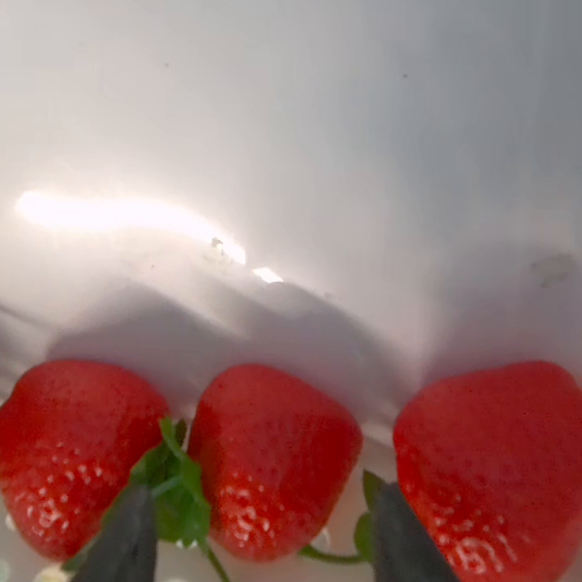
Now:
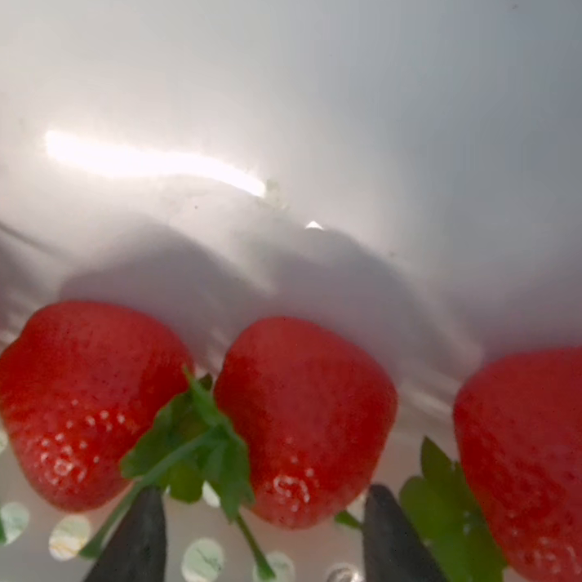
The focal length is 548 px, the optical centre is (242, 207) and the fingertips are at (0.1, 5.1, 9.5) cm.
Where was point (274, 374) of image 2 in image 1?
[241, 417]
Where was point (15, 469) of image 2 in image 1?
[1, 524]
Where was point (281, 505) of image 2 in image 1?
[248, 541]
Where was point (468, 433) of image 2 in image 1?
[401, 452]
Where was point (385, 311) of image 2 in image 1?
[337, 350]
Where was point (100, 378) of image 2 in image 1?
[78, 434]
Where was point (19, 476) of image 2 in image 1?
[6, 530]
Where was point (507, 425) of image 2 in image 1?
[430, 439]
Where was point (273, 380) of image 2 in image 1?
[241, 423]
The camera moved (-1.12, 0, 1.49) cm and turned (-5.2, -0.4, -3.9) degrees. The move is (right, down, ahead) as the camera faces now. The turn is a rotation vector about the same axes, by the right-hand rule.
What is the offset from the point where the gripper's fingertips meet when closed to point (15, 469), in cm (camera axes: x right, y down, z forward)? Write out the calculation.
In image 1: (1, 524)
Lens distortion: small, but non-square pixels can throw off triangulation
Depth: about 12.9 cm
Right of the camera: about -5.4 cm
Down from the camera: about 5.8 cm
Offset = (right, down, depth) - fingertips = (-5.4, 5.8, 12.9) - (0.1, 5.1, 9.5) = (-5.5, 0.7, 3.4) cm
Would closing now pinch that exact spot? no
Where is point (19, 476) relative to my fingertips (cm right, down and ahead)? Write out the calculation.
In image 1: (6, 530)
Lens distortion: small, but non-square pixels can throw off triangulation
Depth: about 12.7 cm
Right of the camera: about -5.2 cm
Down from the camera: about 5.8 cm
Offset = (right, down, depth) - fingertips = (-5.2, 5.8, 12.7) - (0.1, 5.1, 9.5) = (-5.3, 0.7, 3.2) cm
Would closing now pinch that exact spot? no
